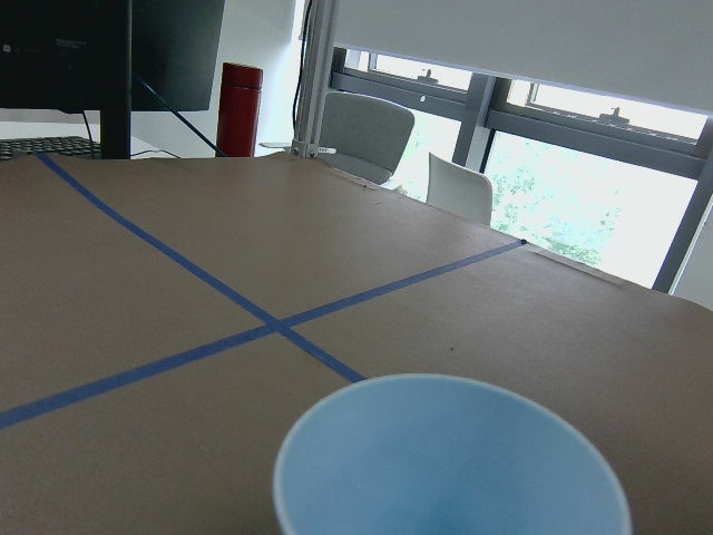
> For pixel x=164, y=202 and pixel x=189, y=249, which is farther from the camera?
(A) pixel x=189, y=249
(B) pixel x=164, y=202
B
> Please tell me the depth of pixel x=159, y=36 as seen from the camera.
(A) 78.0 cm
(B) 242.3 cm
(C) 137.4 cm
A
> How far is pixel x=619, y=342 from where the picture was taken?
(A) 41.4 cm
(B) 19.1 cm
A
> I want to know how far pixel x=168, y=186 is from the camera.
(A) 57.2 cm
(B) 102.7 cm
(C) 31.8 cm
A
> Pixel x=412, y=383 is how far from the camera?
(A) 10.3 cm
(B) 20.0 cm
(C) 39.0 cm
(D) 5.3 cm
B
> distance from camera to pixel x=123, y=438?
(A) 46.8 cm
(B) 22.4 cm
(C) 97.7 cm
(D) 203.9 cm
B
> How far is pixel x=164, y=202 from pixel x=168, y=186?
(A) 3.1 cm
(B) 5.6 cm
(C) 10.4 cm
B
